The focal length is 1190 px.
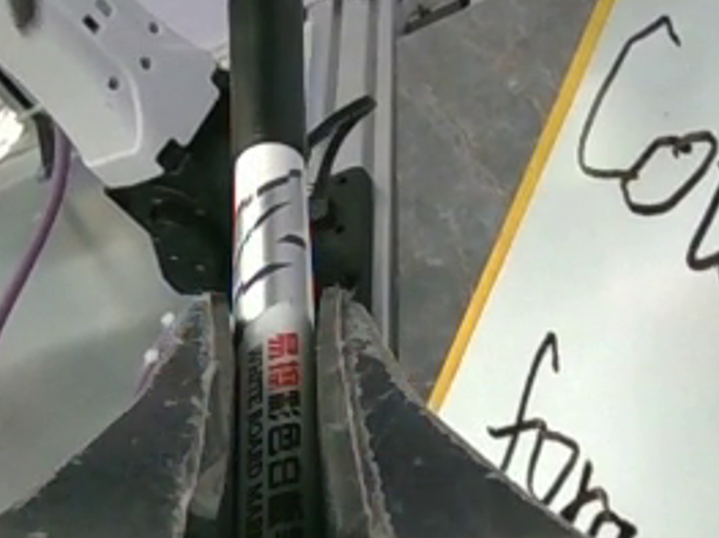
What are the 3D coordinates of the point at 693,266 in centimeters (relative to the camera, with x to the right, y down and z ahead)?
(8.6, -0.1, 31.1)

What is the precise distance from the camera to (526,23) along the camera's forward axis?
28.32 inches

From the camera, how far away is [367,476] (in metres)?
0.09

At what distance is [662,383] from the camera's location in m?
0.32

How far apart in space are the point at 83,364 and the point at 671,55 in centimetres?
48.5

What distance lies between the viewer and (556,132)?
14.36 inches

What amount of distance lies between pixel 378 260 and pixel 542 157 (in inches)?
10.94

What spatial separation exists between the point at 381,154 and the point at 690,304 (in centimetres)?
40.5

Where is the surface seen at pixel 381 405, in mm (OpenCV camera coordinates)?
(2, 12, 106)

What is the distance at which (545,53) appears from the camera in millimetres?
686

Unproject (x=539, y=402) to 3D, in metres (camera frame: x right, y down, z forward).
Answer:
(0.054, 0.040, 0.365)

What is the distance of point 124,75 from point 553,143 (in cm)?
21.4

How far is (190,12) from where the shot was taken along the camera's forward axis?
871mm

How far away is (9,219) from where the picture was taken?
0.89 m

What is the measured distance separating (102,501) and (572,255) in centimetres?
28.4

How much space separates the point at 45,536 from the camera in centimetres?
7.5

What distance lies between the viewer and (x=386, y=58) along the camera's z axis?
766mm
